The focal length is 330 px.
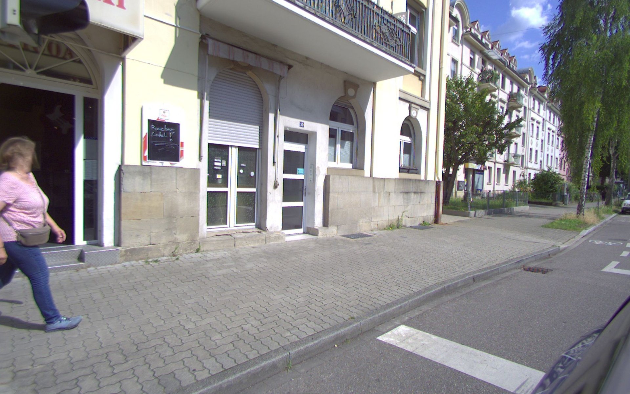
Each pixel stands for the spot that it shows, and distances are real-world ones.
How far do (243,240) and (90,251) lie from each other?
8.43 ft

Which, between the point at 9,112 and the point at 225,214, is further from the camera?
the point at 9,112

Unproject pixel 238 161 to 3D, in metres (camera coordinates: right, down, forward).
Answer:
(-1.49, -0.62, 6.72)

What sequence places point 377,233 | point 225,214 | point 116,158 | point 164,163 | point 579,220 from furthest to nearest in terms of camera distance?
point 579,220 > point 377,233 > point 225,214 > point 164,163 > point 116,158

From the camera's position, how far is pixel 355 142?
30.9 ft

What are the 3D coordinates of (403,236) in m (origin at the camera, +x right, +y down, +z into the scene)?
(2.44, 1.10, 8.61)

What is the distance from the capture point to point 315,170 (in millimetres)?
8009

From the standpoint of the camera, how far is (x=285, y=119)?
23.8ft

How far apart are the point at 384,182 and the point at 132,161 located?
6.78m

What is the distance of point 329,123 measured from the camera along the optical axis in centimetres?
843

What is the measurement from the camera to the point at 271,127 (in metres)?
6.99

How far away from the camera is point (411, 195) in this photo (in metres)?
10.8

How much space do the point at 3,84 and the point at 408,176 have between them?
9880 millimetres

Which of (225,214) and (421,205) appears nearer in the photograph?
(225,214)

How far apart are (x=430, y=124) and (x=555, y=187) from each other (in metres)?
26.7

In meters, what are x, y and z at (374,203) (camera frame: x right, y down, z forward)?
(1.82, 0.29, 9.37)

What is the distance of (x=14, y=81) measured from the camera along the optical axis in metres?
4.45

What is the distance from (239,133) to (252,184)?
124cm

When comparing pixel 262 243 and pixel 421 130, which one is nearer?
pixel 262 243

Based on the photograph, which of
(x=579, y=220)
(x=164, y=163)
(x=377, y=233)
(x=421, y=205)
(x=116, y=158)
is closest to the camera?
(x=116, y=158)

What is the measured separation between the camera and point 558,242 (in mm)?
9418

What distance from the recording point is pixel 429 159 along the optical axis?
1170 cm

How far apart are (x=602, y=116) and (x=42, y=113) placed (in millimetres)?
23268
